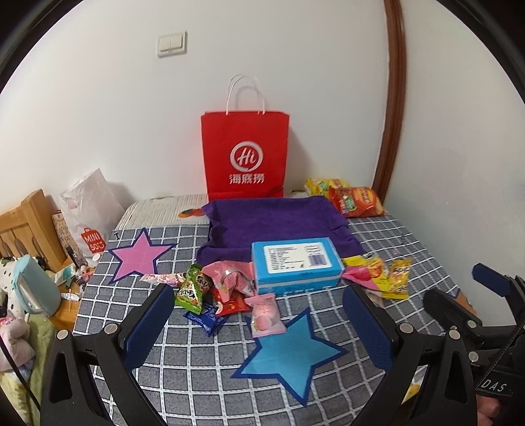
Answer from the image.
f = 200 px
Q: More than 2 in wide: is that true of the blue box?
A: yes
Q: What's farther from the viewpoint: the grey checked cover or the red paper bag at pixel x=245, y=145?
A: the red paper bag
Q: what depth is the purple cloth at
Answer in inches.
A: 20.3 in
